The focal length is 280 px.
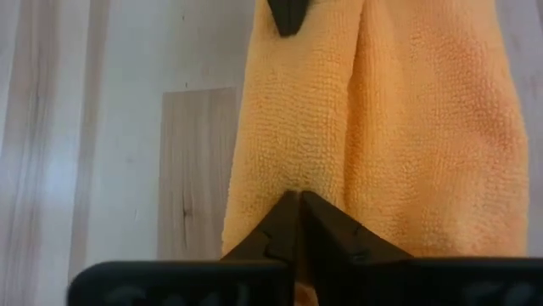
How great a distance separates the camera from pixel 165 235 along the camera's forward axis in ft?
0.404

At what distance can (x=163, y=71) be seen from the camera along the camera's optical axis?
135 millimetres

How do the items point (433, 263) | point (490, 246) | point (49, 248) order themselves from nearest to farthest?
point (433, 263) < point (490, 246) < point (49, 248)

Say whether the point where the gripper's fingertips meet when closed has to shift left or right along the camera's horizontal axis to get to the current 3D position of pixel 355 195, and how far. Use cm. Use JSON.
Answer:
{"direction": "right", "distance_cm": 2.3}

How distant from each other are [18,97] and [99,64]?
1.83 inches

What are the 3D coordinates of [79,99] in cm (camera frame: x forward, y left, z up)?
(13.7, 9.7, 2.8)

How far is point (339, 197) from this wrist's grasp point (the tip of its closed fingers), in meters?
0.017

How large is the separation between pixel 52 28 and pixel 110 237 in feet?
0.379

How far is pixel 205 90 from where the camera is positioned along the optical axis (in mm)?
131

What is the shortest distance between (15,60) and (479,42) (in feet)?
0.747

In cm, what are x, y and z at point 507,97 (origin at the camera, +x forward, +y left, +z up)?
(11.4, -9.8, 2.4)

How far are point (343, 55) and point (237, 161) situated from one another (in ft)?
0.208

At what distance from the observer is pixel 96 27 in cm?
14.3

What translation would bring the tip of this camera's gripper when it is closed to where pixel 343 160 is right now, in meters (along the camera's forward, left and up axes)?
(0.005, -0.019, 0.016)

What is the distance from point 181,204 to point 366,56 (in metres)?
0.106

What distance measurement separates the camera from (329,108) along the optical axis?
0.112 m

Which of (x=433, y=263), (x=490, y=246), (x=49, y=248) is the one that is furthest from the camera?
(x=49, y=248)

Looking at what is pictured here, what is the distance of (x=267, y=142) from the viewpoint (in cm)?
11.4

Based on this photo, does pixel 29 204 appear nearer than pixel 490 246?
No

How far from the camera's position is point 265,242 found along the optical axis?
65 mm

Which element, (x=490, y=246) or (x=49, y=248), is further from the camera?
(x=49, y=248)

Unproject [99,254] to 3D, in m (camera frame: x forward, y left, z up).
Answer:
(0.125, 0.079, -0.046)

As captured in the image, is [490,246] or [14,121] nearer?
[490,246]

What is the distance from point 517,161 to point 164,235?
15.2 centimetres

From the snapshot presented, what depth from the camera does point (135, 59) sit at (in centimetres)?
13.8

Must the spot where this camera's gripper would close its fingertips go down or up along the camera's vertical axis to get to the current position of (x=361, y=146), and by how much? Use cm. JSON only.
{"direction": "up", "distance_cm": 2.2}

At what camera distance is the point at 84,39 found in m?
0.143
